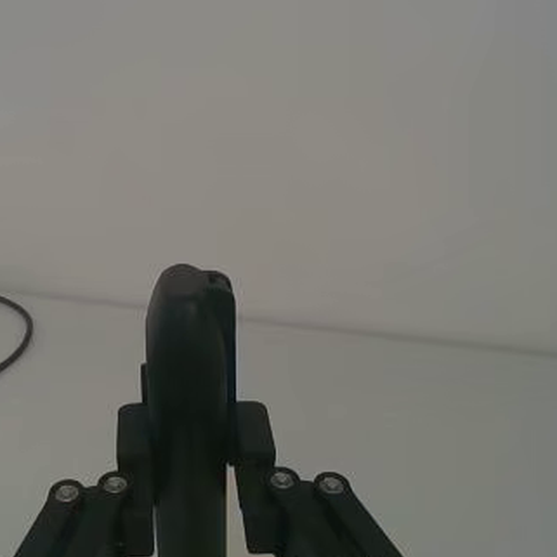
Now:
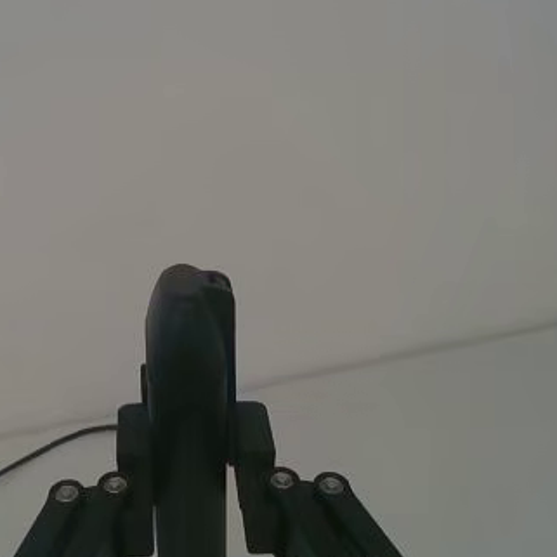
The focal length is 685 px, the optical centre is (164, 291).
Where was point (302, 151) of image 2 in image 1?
[278, 104]
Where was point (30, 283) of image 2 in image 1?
out of view
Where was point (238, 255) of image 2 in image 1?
[181, 178]
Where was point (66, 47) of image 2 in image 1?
out of view
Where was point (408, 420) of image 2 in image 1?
[278, 373]
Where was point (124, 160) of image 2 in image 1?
[112, 44]
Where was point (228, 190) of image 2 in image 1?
[197, 112]
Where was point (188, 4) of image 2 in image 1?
out of view
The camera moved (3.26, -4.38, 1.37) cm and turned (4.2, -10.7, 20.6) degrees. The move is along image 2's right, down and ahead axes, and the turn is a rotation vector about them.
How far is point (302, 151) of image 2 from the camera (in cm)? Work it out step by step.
In image 1: (278, 104)
Lens distortion: small
With the camera's turn undone = (278, 104) rotated by (-4.2, 10.7, -20.6) degrees = (341, 98)
Parallax in y = 98 - 151 = -53 px
Pixels from centre = 98 - 291 = -193 px
Depth = (focal length * move down - pixels from centre * move ahead) / parallax = (685 * (-4.38) - (-193) * 1.37) / (-53) = (-3000.3 - (-264.41)) / (-53) = -2735.89 / (-53) = 51.6 cm
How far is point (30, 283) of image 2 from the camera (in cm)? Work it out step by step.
In image 1: out of view, so can't triangulate
Depth by eye ~ 62.5 cm
